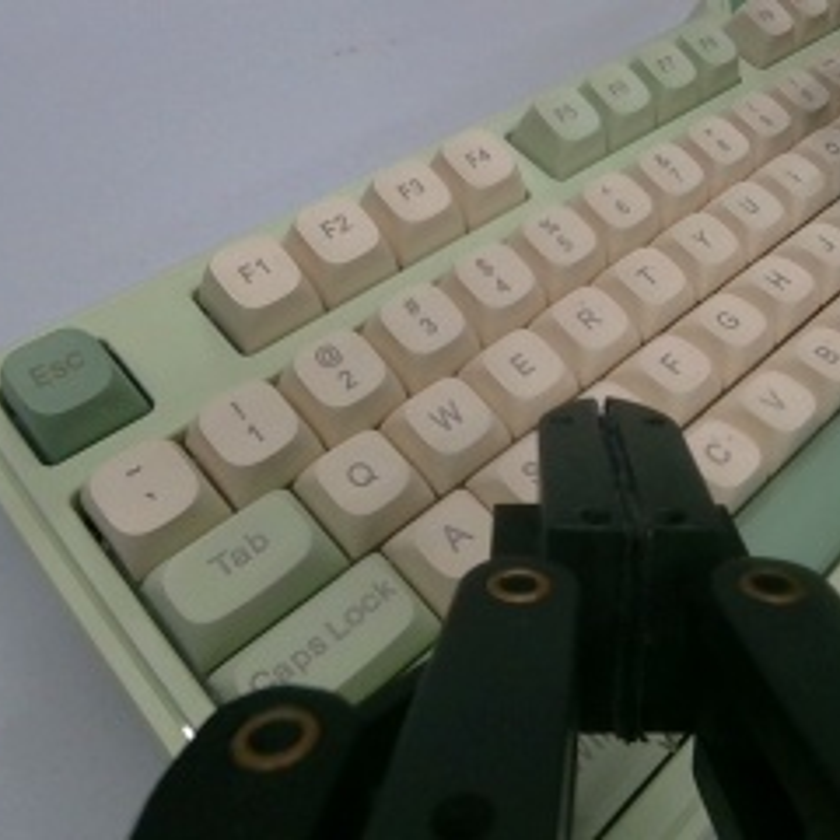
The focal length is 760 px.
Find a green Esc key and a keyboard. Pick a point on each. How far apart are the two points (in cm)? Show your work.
Green Esc key: at (71, 393), depth ≈ 12.6 cm
Keyboard: at (246, 442), depth ≈ 12.7 cm
Difference across the image ≈ 3.0 cm
Depth difference = 12.7 - 12.6 = 0.1 cm
Straight-line distance = sqrt(difference across the image^2 + depth difference^2) = sqrt(3.0^2 + 0.1^2) = 3.0 cm
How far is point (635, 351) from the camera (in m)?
0.158
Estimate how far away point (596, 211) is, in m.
0.169
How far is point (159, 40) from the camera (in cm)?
25.1
